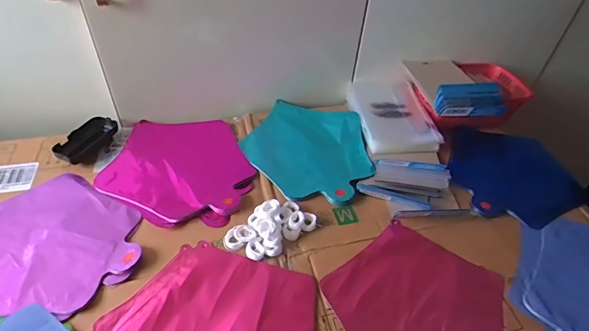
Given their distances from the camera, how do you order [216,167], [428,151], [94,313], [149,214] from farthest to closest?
[428,151]
[216,167]
[149,214]
[94,313]

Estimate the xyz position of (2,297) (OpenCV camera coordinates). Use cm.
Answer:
(-36.1, 16.3, 48.3)

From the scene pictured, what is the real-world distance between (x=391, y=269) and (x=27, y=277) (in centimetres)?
48.6

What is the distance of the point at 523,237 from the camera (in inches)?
24.92

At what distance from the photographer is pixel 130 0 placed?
58.4cm

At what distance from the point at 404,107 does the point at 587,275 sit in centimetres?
43.0

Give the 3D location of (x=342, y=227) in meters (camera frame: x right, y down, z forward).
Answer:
(0.074, 0.096, 0.606)

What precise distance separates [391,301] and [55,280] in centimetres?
43.8

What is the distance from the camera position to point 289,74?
1.072 metres

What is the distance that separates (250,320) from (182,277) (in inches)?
4.21

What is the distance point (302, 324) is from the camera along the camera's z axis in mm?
485

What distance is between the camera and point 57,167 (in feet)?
2.130

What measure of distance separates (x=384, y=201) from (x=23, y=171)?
0.592 meters

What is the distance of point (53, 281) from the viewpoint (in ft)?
1.633

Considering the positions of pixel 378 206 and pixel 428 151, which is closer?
pixel 378 206

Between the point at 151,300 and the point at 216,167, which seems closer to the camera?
the point at 151,300

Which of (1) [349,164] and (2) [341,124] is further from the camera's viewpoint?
(2) [341,124]

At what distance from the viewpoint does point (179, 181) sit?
64.0 centimetres

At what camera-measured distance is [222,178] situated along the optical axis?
25.41 inches

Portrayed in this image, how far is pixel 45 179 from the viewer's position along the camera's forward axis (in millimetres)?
626

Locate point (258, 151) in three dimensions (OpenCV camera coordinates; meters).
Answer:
(-0.064, -0.025, 0.699)

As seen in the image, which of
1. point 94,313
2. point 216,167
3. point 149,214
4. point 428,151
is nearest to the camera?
point 94,313

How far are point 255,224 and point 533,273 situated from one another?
16.58 inches
